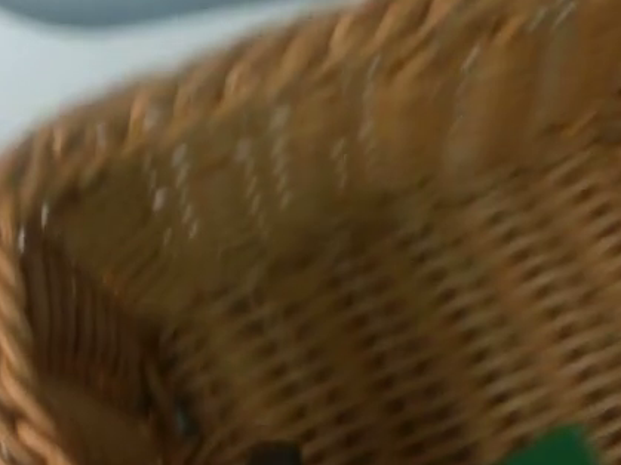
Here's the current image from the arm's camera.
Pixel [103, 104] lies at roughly 171 millimeters from the camera.
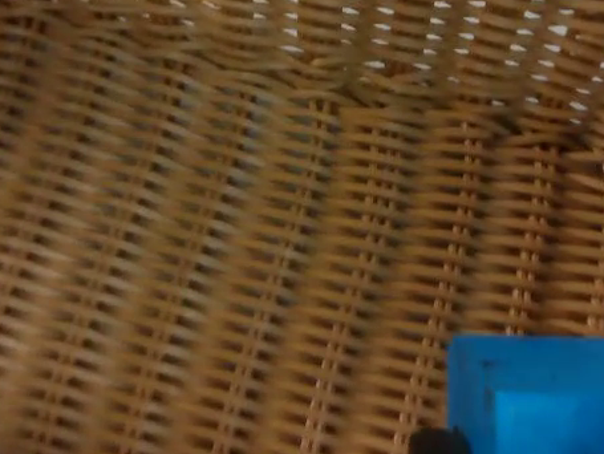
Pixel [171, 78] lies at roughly 252 millimeters from the camera.
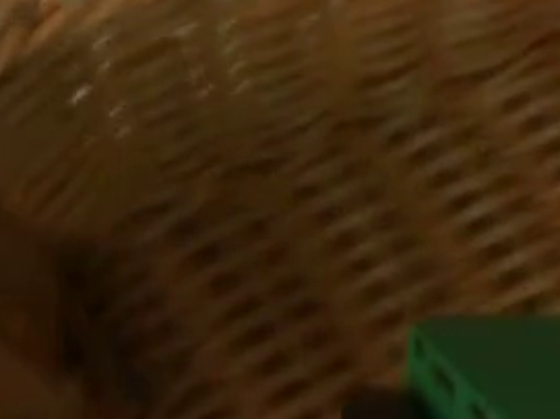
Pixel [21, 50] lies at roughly 177 millimeters from the camera.
